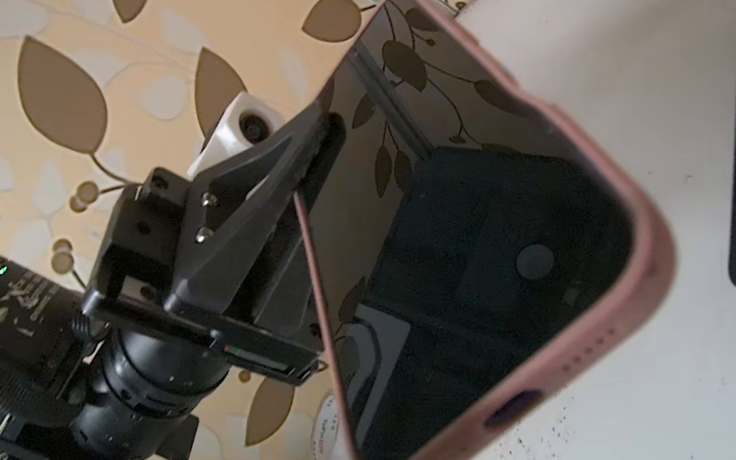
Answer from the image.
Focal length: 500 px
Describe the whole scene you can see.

A black gripper comes in from the left, with a phone in a pink case right at its jaws. The phone's dark, glossy screen shows reflections of its surroundings. Behind them are a pale surface and a beige background patterned with brown leaves and berries.

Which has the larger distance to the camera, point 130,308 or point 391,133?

point 130,308

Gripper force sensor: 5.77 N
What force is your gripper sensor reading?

My gripper force sensor is reading 5.77 N.

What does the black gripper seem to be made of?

It seems to be made mostly of black plastic, with some metal screws.

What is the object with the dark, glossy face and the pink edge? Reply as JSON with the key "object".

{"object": "smartphone"}

